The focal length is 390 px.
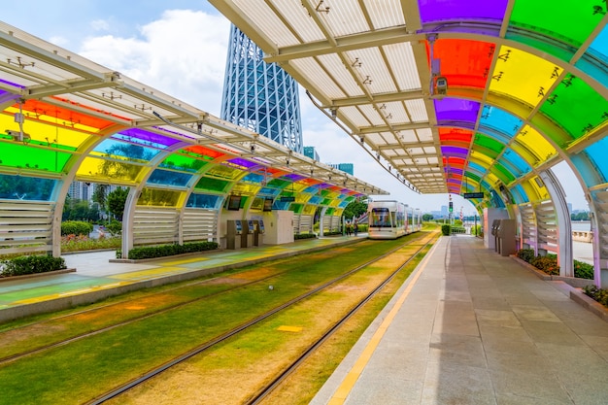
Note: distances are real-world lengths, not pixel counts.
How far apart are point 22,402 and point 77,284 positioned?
7.72 m

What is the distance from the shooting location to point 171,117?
39.1ft

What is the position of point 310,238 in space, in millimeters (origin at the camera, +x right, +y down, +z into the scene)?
(591, 3363, 36344)

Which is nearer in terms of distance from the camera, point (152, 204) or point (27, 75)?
point (27, 75)

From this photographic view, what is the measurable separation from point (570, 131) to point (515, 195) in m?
10.9

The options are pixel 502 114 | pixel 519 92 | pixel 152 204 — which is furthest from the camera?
pixel 152 204

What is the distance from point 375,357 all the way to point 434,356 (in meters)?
0.83

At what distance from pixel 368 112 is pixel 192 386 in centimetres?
817

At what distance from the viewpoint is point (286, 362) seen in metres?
5.65

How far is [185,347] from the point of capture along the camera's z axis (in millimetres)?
6410

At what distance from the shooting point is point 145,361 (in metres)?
5.76

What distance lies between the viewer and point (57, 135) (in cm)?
1223

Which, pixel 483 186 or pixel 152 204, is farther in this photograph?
pixel 483 186

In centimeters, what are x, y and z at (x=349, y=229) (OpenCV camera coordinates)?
(520, 313, 4475)

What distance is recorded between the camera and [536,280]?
12219 mm

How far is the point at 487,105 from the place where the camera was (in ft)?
30.7

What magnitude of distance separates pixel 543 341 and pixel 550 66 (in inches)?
177

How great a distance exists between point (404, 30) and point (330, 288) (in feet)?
25.7

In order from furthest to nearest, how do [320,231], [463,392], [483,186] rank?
[320,231] → [483,186] → [463,392]

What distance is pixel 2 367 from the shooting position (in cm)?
556

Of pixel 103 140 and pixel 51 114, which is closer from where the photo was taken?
pixel 51 114

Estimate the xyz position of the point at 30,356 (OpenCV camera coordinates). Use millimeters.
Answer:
(-4227, 2387, 6004)

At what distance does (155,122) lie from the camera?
12211mm
